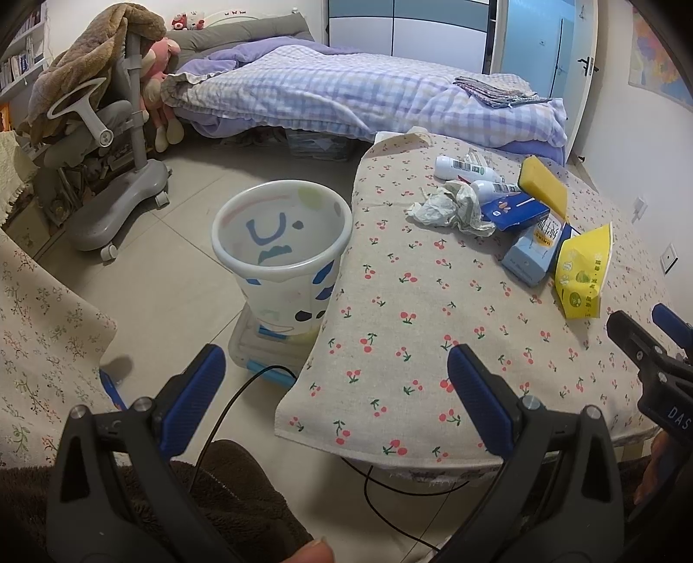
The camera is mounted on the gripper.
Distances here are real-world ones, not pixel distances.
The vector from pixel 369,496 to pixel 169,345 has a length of 54.0 centimetres.
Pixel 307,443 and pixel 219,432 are 36.2 centimetres apart.
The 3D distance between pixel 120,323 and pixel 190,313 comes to 24.5 centimetres.
